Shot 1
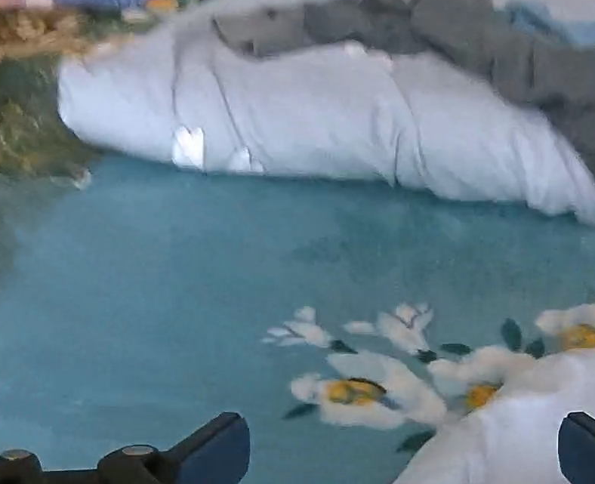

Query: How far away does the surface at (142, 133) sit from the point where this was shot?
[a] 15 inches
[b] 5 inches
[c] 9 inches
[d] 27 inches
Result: a
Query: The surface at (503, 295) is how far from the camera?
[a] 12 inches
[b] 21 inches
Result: a
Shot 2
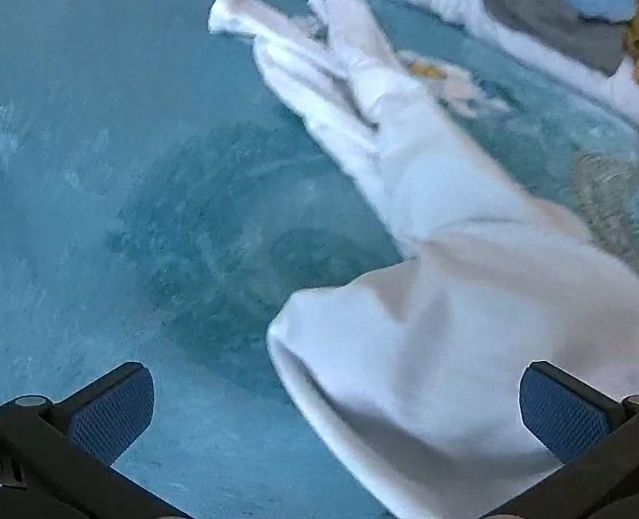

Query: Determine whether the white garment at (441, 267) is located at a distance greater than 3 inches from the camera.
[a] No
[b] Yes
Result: b
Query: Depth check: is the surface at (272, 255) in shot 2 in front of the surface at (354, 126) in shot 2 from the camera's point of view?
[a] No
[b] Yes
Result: b
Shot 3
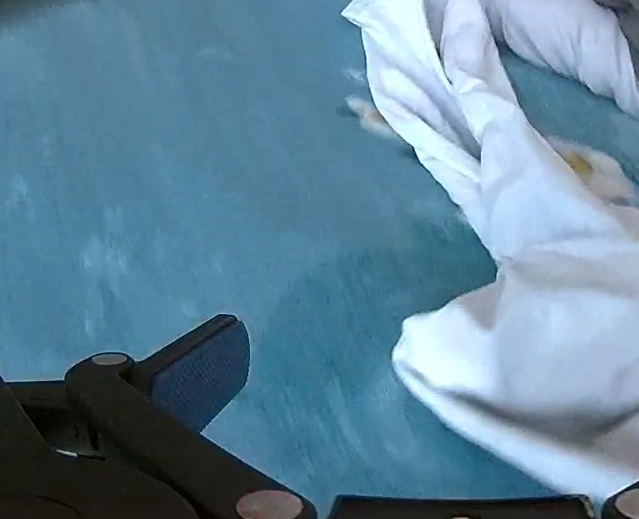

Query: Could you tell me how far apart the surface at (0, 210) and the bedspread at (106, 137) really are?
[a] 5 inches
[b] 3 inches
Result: b
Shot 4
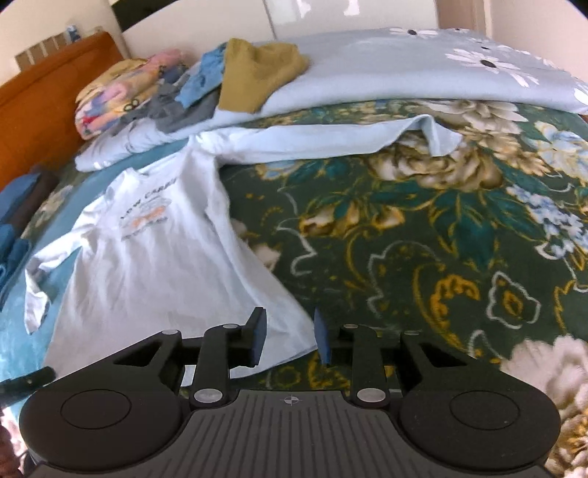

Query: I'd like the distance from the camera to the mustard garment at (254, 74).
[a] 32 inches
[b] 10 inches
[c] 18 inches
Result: c
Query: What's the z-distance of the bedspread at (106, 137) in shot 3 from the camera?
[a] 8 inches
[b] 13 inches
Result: b
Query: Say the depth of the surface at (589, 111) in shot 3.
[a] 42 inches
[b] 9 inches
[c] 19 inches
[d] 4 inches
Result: c
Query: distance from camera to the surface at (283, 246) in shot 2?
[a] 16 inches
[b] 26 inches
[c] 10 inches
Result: c
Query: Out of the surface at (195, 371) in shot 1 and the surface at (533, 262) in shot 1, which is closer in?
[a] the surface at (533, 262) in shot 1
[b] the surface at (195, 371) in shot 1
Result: b
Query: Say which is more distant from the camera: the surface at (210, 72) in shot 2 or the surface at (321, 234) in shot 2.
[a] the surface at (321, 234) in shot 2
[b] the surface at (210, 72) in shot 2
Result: b
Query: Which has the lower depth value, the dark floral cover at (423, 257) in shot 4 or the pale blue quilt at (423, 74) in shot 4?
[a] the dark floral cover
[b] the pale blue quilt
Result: a
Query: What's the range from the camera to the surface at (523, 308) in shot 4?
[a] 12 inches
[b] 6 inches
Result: b
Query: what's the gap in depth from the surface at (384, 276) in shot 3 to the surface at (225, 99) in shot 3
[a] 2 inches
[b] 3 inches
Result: b
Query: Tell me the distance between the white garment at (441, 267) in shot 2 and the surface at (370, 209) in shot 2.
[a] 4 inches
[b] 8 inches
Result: a
